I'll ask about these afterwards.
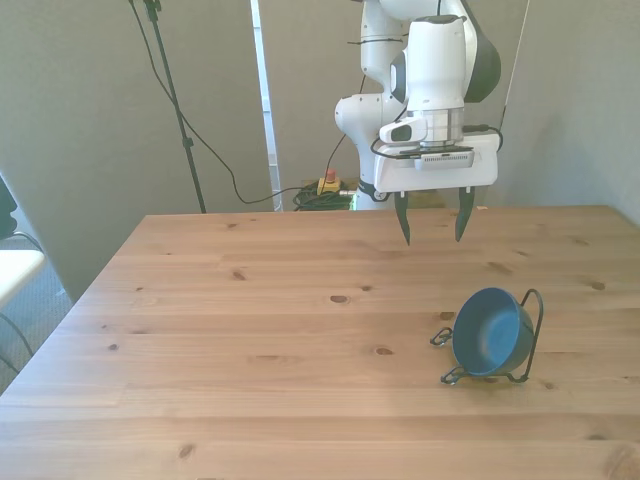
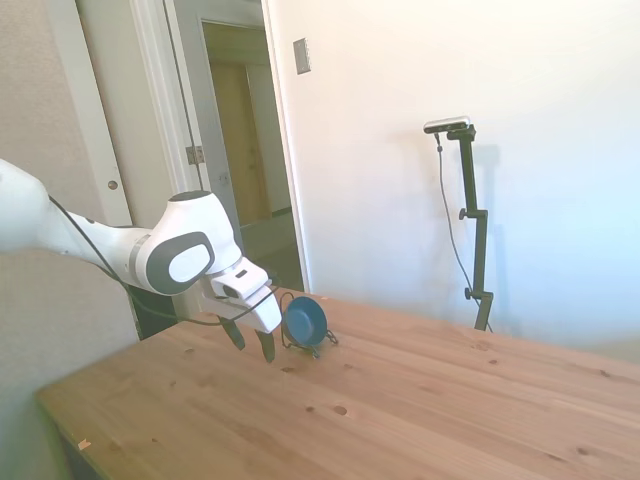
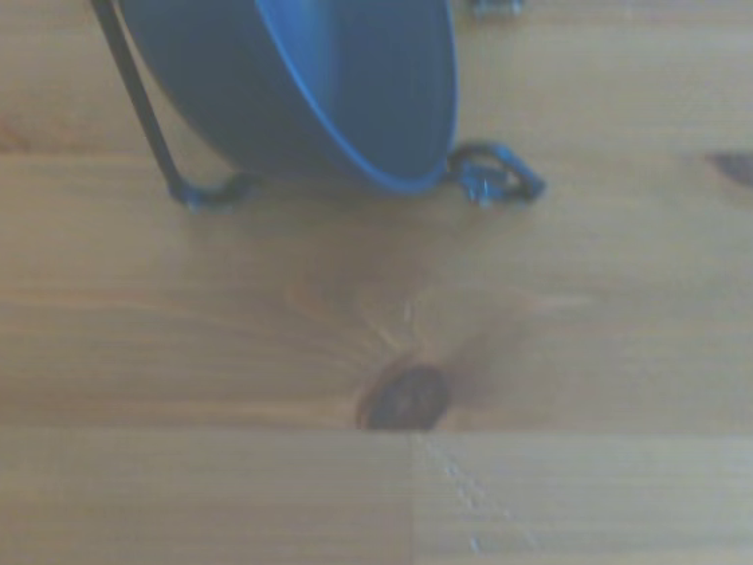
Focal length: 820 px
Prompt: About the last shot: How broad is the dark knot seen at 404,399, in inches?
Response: Maybe 1.0 inches.

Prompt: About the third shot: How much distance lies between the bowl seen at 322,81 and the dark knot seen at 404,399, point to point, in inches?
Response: Around 4.4 inches, point to point.

